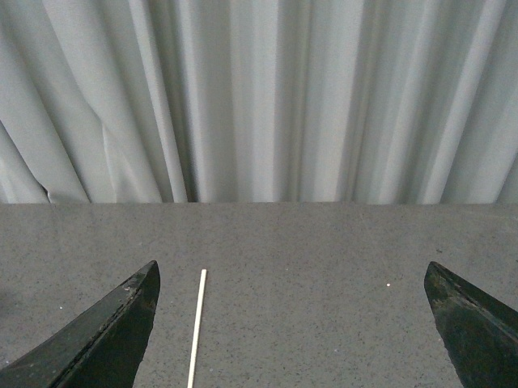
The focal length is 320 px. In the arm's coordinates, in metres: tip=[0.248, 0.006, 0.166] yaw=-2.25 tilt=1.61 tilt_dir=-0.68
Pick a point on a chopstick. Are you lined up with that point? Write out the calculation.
Chopstick: at (195, 332)
Going straight down, the gripper lands: below the image
Error right in the image ~ -0.097 m
Error up in the image ~ 0.203 m
Image right, in the arm's axes = (cos(yaw), sin(yaw)) = (cos(-2.25), sin(-2.25)) = (-0.628, -0.778)
Image up, in the arm's axes = (-sin(yaw), cos(yaw)) = (0.778, -0.628)
Move = error right * image right + error up * image up = -0.097 * (-0.628, -0.778) + 0.203 * (0.778, -0.628) = (0.219, -0.052) m
Target = tip + move = (0.248, 0.006) + (0.219, -0.052) = (0.467, -0.046) m
Distance to move = sqrt(0.219**2 + (-0.052)**2) = 0.225 m
Lined up (within 0.02 m)? 0.225 >= 0.02, so no
